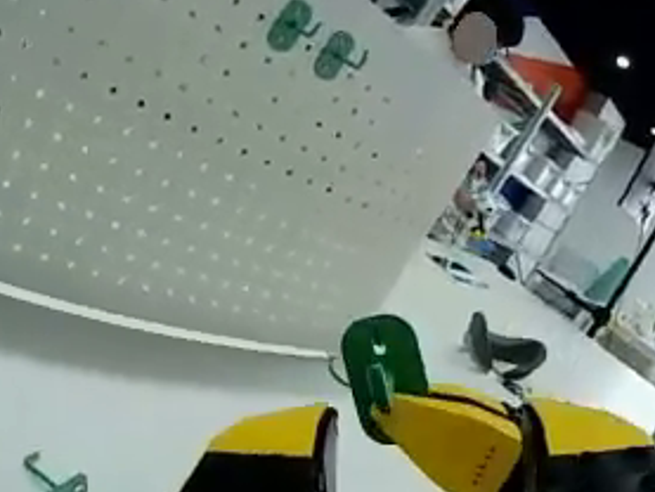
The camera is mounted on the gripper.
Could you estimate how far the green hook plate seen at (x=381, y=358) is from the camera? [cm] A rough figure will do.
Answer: 15 cm
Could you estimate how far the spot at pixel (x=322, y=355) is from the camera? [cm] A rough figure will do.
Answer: 63 cm
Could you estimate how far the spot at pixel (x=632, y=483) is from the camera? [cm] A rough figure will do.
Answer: 6 cm
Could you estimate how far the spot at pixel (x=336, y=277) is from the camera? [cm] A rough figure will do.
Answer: 56 cm
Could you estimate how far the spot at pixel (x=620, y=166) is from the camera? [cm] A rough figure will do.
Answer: 477 cm
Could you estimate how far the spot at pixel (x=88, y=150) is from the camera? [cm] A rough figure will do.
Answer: 35 cm
